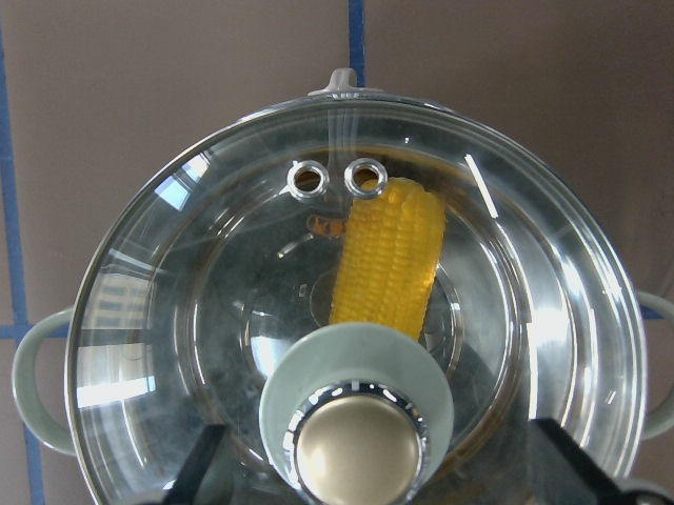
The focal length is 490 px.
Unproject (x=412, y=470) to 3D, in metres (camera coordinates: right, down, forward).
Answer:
(0.021, 0.067, 0.146)

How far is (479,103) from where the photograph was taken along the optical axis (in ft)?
1.059

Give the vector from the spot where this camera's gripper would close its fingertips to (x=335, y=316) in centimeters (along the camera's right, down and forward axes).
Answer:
(-1.5, -2.5, 9.2)

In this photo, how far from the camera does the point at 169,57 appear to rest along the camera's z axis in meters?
0.321

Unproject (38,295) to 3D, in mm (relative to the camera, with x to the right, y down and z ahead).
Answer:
(-212, 32, 338)

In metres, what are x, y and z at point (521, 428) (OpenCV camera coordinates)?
(0.095, 0.095, 0.258)

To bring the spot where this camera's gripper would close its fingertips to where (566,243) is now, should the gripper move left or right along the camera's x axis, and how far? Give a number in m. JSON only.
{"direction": "right", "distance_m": 0.083}

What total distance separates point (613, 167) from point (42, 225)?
389mm

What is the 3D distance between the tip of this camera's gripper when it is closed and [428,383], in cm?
2.5

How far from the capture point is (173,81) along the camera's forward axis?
323 millimetres

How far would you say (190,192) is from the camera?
20.6cm

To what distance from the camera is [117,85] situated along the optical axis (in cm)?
32.3

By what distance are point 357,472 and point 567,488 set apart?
5.8 cm

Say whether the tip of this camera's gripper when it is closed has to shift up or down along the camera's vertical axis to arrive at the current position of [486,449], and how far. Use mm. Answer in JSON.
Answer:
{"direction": "down", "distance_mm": 51}

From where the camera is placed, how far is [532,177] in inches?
7.85

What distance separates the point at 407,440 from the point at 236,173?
12.7cm

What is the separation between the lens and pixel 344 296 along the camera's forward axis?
0.247 metres

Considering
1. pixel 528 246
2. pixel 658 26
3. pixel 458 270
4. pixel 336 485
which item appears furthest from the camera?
pixel 658 26

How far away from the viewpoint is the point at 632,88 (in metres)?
0.321

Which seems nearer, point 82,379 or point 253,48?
point 82,379

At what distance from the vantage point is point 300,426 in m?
0.149

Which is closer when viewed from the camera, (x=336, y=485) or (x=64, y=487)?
(x=336, y=485)

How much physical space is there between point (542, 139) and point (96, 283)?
11.01 inches

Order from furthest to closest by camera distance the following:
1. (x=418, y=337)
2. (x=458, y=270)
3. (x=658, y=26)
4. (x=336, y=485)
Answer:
(x=658, y=26) > (x=458, y=270) > (x=418, y=337) > (x=336, y=485)

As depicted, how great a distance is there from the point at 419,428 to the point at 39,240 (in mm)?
303

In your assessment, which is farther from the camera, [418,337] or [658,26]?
[658,26]

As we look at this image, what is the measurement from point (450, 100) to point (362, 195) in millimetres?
128
